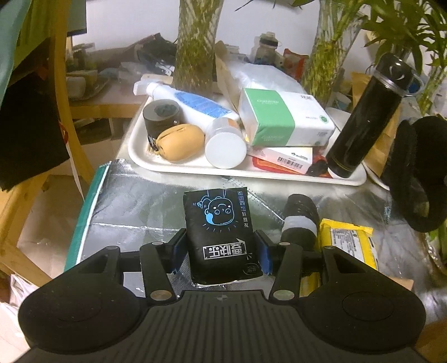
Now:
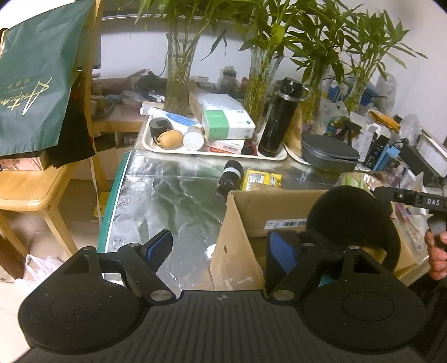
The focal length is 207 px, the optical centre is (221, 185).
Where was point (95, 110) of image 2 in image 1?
[83, 89]
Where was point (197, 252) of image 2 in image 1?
out of view
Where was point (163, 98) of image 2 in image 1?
[173, 69]
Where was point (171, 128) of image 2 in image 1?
[182, 121]
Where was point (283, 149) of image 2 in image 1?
[360, 165]
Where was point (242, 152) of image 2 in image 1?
[310, 172]
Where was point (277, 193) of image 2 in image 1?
out of view
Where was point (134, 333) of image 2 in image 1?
on the gripper
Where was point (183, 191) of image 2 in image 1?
hidden
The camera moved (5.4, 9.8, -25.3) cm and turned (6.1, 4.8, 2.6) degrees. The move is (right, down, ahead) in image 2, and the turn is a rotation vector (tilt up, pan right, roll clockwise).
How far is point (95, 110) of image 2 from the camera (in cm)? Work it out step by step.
In image 1: (83, 89)
Lens distortion: too large to triangulate
Depth by eye ~ 76.3 cm
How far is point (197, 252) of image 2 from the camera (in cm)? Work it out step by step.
In image 1: out of view, so can't triangulate
Depth by eye ~ 34.6 cm
